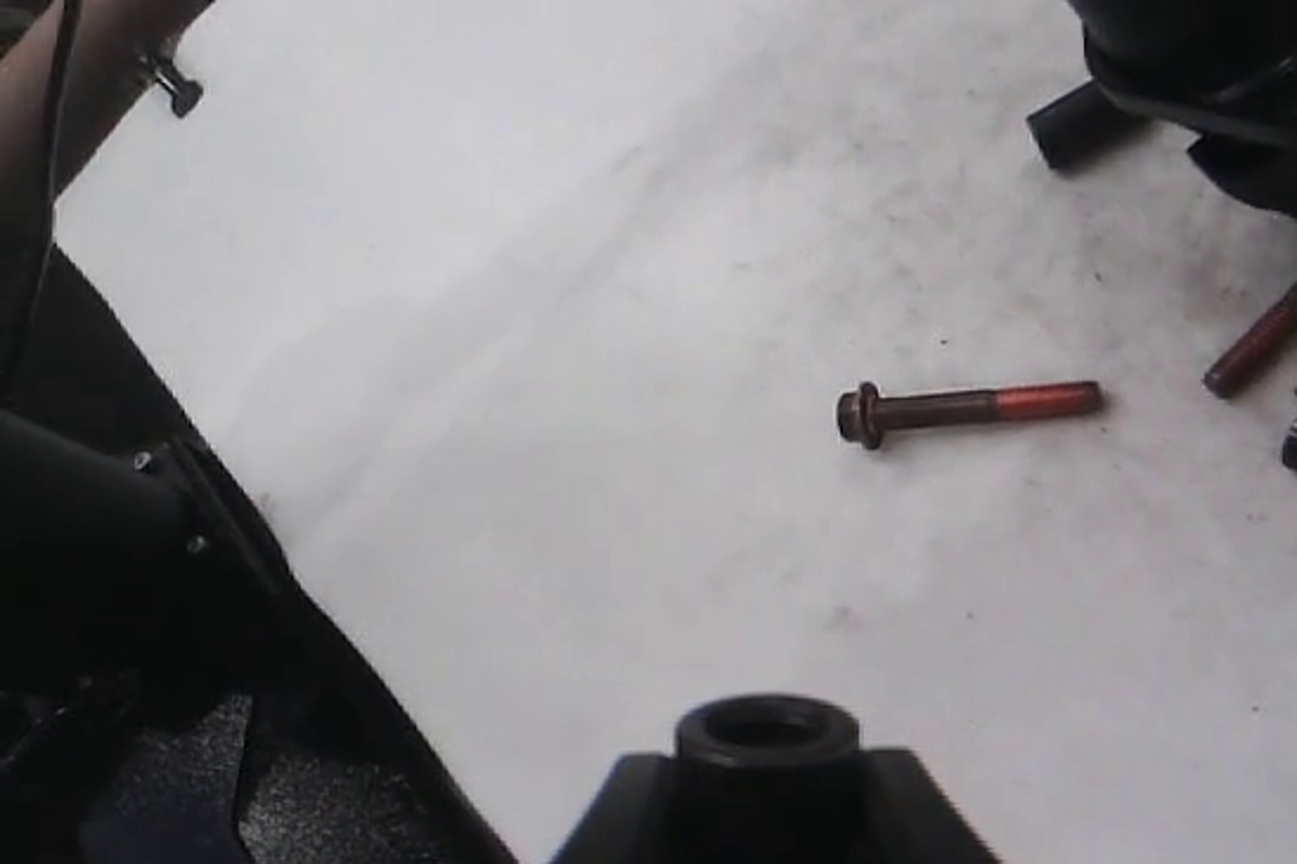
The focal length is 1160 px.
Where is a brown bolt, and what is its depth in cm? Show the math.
Position in the image: (869, 415)
Edges: (836, 415), (1078, 415)
Size in the image = 1078 - 836 = 242 px
Real size: about 6.9 cm
Depth = focal length * real size / size in the image = 1160 * 6.9 / 242 = 33.1 cm
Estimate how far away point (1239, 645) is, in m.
0.281
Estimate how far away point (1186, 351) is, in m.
0.316
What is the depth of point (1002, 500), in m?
0.325
